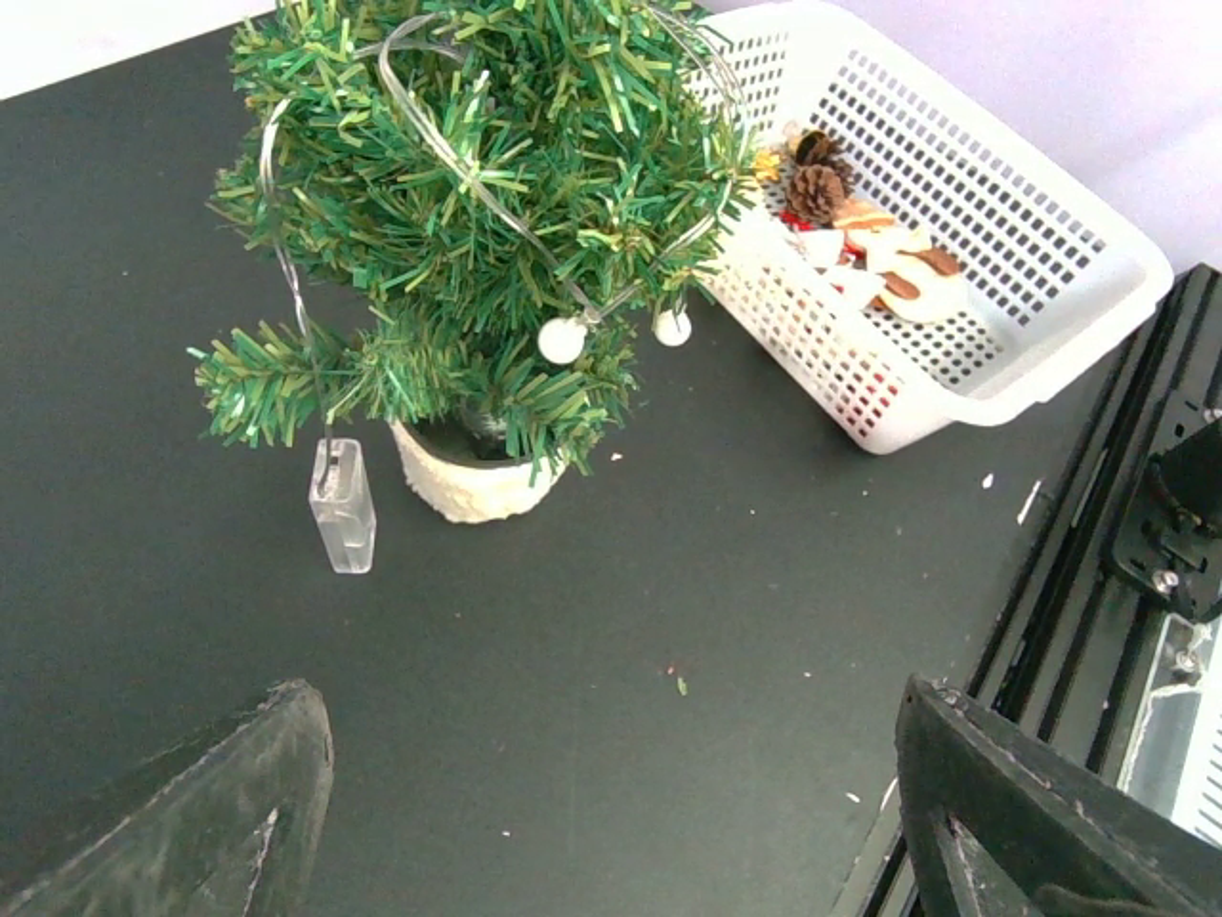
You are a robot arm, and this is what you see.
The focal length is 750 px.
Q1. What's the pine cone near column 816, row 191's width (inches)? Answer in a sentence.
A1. To grasp the pine cone near column 816, row 191, the gripper must open about 1.7 inches.

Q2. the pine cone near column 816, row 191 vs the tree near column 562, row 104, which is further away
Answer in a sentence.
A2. Of the pine cone near column 816, row 191 and the tree near column 562, row 104, the more distant from the viewpoint is the pine cone.

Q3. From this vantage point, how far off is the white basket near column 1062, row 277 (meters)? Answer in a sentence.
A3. From the viewpoint of this photo, the white basket near column 1062, row 277 is 0.538 meters away.

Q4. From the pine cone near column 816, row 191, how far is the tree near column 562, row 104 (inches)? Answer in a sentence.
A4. A string stretched from the pine cone near column 816, row 191 to the tree near column 562, row 104 would measure 16.6 inches.

